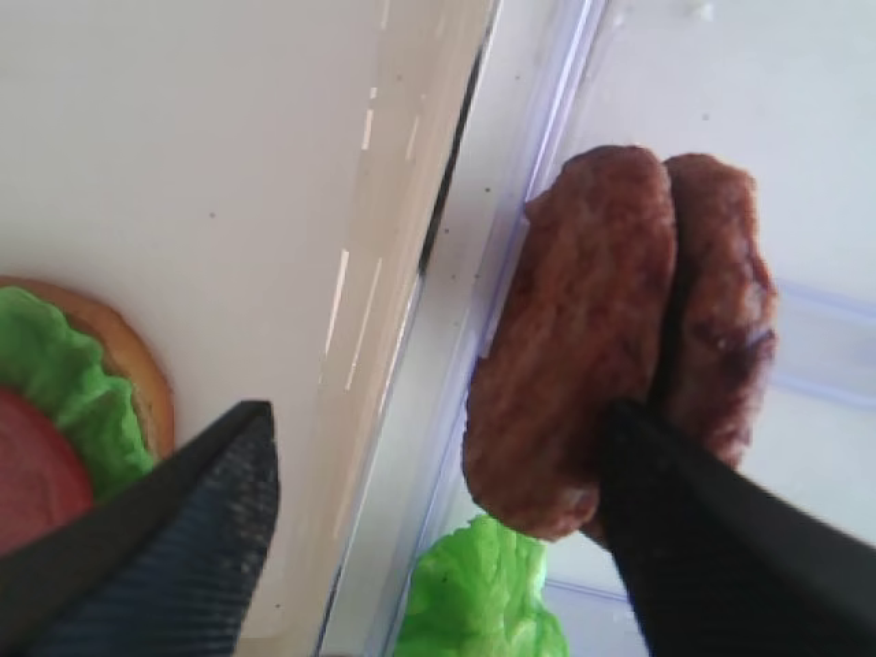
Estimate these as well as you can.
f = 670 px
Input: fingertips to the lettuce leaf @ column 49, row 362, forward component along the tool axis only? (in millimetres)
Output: 68 mm
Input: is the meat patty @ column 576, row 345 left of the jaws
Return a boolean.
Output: False
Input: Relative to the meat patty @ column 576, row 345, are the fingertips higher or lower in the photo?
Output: Lower
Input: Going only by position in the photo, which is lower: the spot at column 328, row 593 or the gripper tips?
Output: The spot at column 328, row 593
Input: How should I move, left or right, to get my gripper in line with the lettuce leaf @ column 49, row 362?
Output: Left
